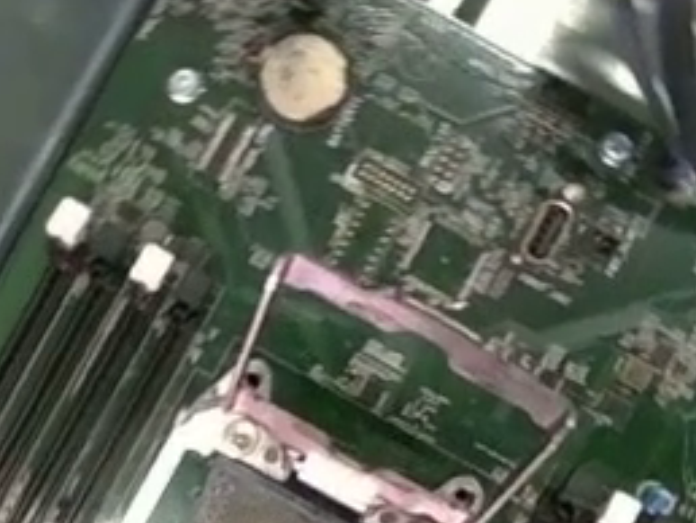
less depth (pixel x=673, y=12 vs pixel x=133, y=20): pixel x=673, y=12
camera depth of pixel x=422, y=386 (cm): 24.6
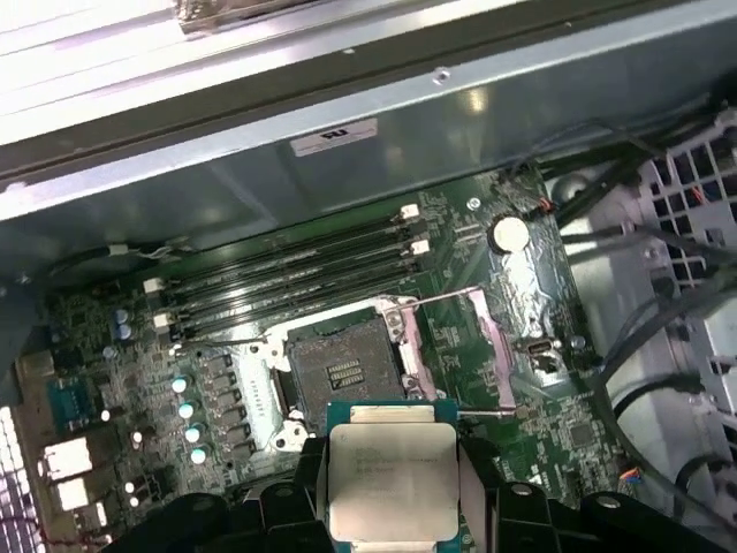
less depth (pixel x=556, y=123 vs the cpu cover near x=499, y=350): pixel x=556, y=123
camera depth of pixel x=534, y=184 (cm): 26.9
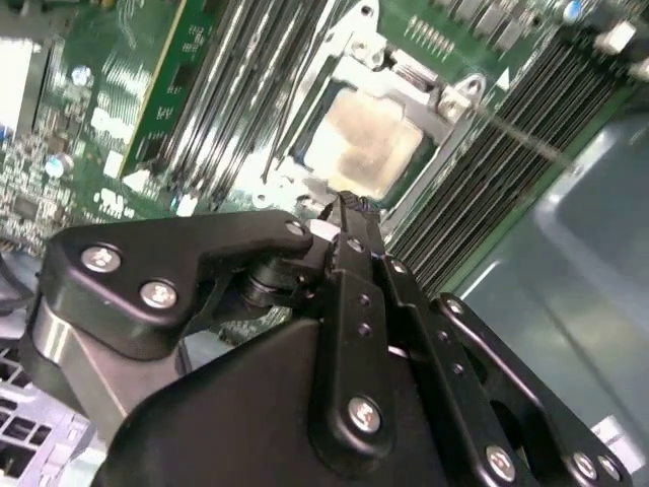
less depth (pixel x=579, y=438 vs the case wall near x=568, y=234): pixel x=579, y=438
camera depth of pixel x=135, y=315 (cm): 6.3
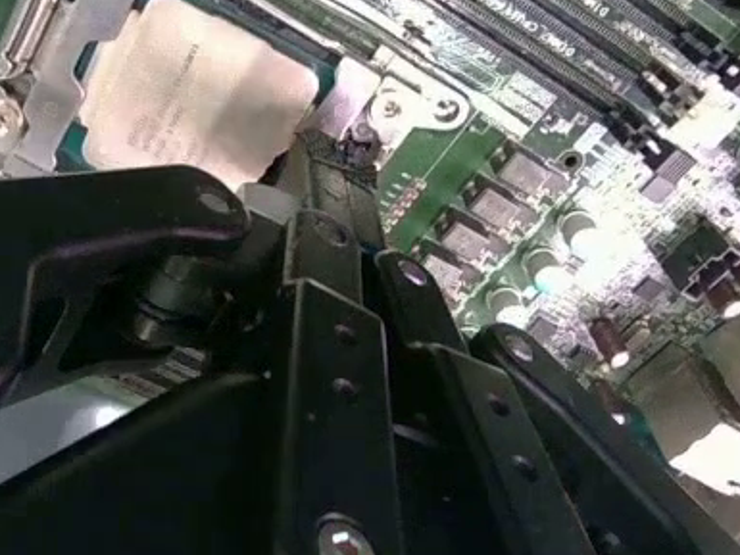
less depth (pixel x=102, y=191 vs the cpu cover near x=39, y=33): pixel x=102, y=191
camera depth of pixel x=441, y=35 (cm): 15.7
